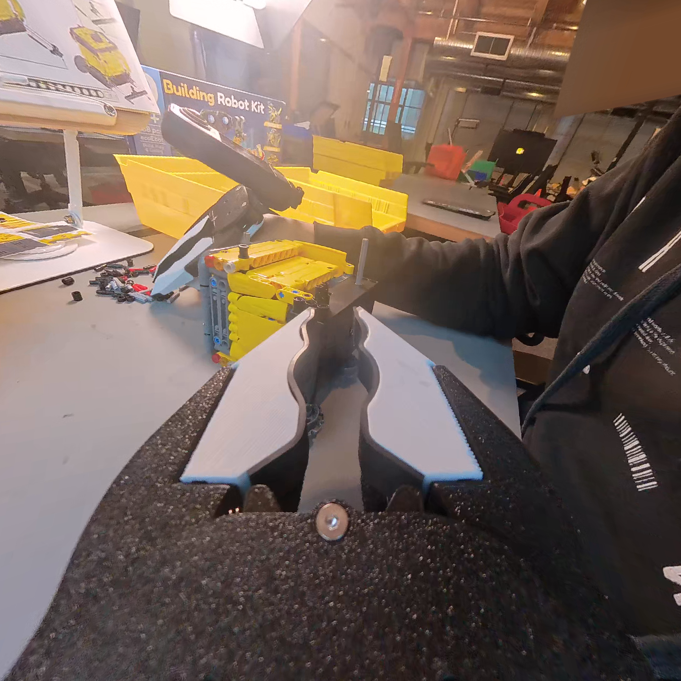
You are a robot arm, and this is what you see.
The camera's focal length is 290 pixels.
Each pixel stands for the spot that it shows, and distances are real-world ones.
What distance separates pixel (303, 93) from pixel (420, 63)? That's roughly 5.833 meters.
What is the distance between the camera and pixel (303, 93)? Roughly 0.760 meters from the viewpoint.
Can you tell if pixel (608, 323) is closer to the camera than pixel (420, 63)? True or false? true
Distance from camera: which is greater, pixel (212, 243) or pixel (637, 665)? Pixel (212, 243).
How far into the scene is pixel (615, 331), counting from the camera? The depth is 0.202 meters.
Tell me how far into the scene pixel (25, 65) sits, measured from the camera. The depth is 0.280 meters.
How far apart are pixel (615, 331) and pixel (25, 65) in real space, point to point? They're about 0.574 meters apart.
